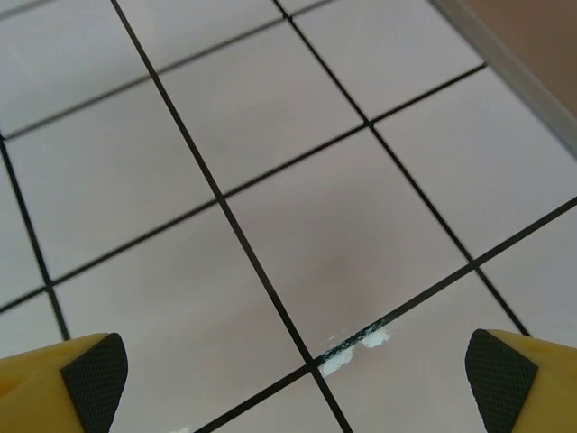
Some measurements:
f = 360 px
**Say how far the tool tip is from the small white scuff at (374, 338). Reply in plain English.**
The gap is 9.7 cm.

